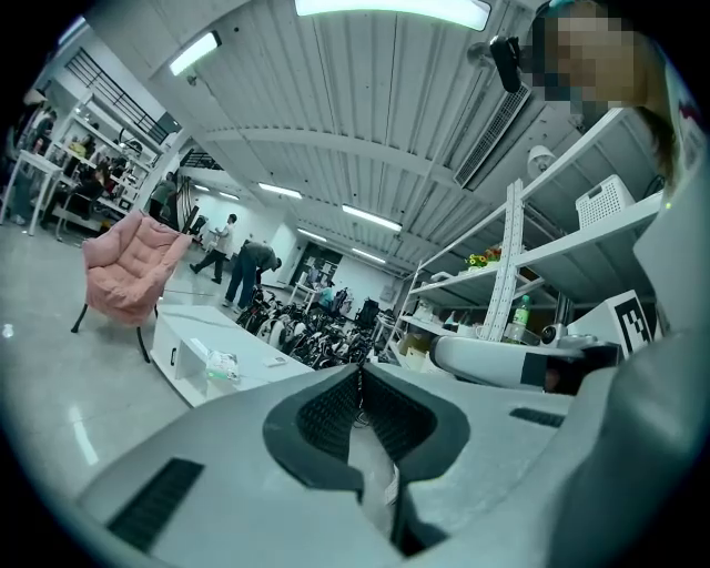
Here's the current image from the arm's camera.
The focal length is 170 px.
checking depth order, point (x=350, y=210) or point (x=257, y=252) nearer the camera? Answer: Point (x=257, y=252) sits closer.
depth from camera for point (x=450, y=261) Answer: 1.85 meters from the camera.
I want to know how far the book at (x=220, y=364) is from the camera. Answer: The camera is 0.61 meters from the book at (x=220, y=364).
